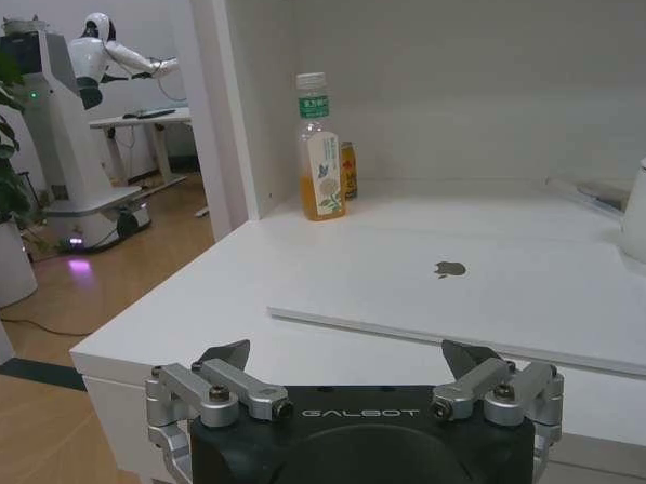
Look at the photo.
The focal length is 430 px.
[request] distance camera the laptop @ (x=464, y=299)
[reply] I'd say 37.0 cm.
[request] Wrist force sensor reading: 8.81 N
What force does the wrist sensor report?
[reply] 8.81 N
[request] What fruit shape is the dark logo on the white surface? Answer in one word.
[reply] Apple
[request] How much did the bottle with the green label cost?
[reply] Can't tell from the photo.
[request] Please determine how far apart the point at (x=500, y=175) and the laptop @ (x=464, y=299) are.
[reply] Best guess: 45.5 cm.
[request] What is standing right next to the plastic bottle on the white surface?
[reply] A yellow can is next to the bottle, partly hidden behind it.
